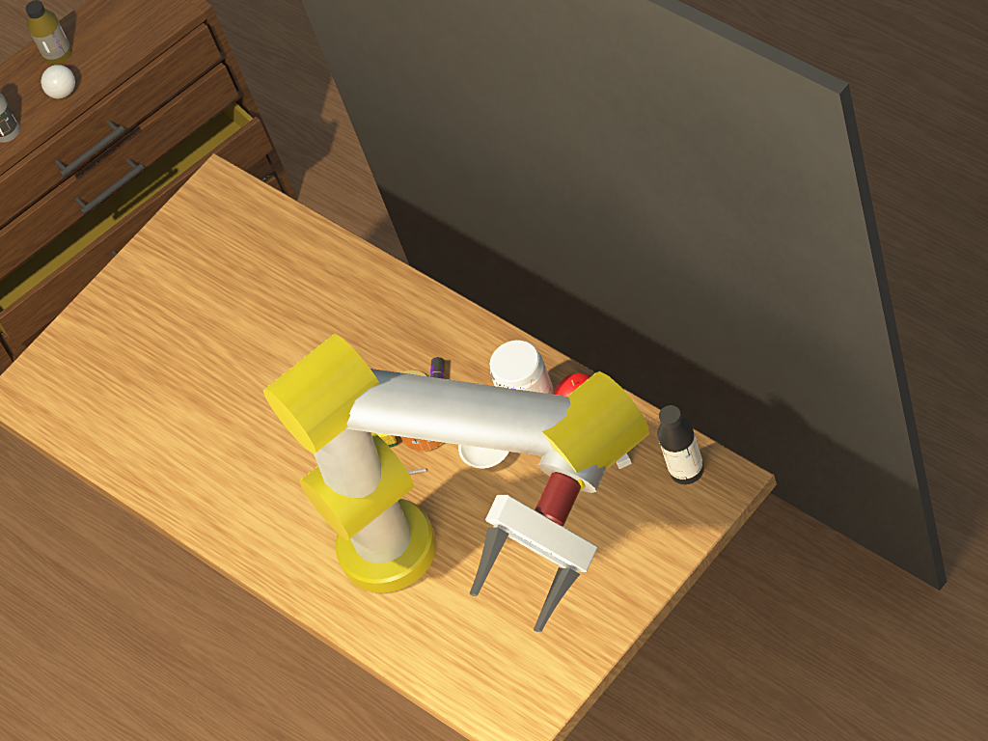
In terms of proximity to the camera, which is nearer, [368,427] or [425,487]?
[368,427]

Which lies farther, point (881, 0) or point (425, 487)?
point (881, 0)

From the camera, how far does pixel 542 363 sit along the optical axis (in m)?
4.437

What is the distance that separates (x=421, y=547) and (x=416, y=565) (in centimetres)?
2.8

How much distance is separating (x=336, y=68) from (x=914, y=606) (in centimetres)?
127.2

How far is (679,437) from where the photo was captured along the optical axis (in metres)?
4.305

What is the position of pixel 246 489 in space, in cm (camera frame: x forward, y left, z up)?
(455.2, 36.0, -17.4)

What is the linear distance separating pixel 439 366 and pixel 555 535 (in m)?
0.590

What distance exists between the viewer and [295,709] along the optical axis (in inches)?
202.94

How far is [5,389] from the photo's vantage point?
475.4 centimetres

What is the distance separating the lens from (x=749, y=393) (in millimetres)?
4929

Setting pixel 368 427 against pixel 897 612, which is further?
pixel 897 612

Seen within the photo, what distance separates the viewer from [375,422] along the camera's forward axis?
4030 mm

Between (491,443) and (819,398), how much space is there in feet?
2.839

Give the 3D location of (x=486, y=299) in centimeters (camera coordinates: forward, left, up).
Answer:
(539.6, 1.2, 12.2)

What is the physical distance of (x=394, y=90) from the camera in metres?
4.967

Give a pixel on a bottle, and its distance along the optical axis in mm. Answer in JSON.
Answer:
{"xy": [679, 447], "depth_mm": 4315}

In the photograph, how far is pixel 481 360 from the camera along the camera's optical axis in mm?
4590
